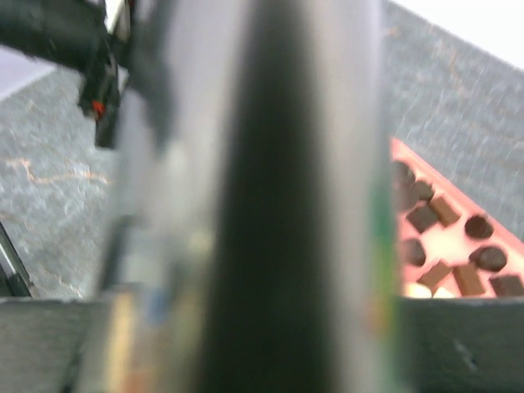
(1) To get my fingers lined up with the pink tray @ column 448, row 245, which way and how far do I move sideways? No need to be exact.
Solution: Right by 0.22 meters
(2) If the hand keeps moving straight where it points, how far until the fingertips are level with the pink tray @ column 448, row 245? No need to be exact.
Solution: Approximately 0.11 meters
